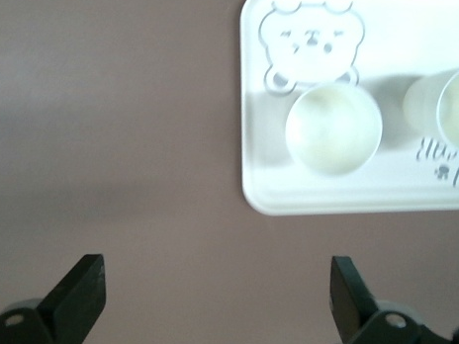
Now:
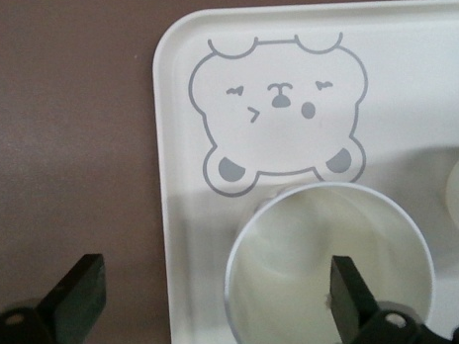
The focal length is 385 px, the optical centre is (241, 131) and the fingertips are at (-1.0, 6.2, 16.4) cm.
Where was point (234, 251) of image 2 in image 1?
[281, 125]
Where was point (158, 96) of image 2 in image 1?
[243, 34]
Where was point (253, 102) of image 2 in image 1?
[296, 41]
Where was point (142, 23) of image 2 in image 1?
out of view
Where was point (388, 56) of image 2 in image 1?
[379, 18]
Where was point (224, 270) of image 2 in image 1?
[273, 137]
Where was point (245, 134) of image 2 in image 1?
[290, 60]
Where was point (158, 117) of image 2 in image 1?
[242, 46]
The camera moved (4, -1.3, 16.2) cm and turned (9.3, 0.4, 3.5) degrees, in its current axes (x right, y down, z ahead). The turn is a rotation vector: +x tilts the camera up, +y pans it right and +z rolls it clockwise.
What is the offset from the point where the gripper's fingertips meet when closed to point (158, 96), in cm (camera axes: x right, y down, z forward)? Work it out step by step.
In image 1: (243, 34)
Lens distortion: small
Without the rotation = (243, 34) rotated by (-9.3, -0.4, -3.5) degrees = (236, 98)
Parallax in x = 236 - 158 = 78 px
Pixels from centre = 236 - 241 = -5 px
Depth = (focal length * move right - pixels from centre * move ahead) / parallax = (385 * 4 - (-5) * 16.2) / 78 = (1540 - (-81)) / 78 = 1621 / 78 = 20.8 cm
Right of the camera = (x - centre x) * depth / focal length = (158 - 241) * 20.8 / 385 = -4.5 cm
Down from the camera = (y - centre y) * depth / focal length = (96 - 131) * 20.8 / 385 = -1.9 cm
From the fingertips = (right, down, depth) - fingertips = (-4.5, -1.9, 20.8) - (-1.0, 6.2, 16.4) = (-3.5, -8.1, 4.4) cm
Between the fingers? no
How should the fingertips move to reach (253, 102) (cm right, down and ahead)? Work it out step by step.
In image 1: (296, 41)
Lens distortion: small
Without the rotation = (296, 41) rotated by (-9.3, -0.4, -3.5) degrees = (288, 102)
Parallax in x = 288 - 253 = 35 px
Pixels from centre = 288 - 241 = 47 px
Depth = (focal length * move right - pixels from centre * move ahead) / parallax = (385 * 4 - 47 * 16.2) / 35 = (1540 - 761.4) / 35 = 778.6 / 35 = 22.2 cm
Right of the camera = (x - centre x) * depth / focal length = (253 - 241) * 22.2 / 385 = 0.7 cm
Down from the camera = (y - centre y) * depth / focal length = (102 - 131) * 22.2 / 385 = -1.7 cm
From the fingertips = (right, down, depth) - fingertips = (0.7, -1.7, 22.2) - (-1.0, 6.2, 16.4) = (1.7, -7.9, 5.8) cm
Between the fingers? no
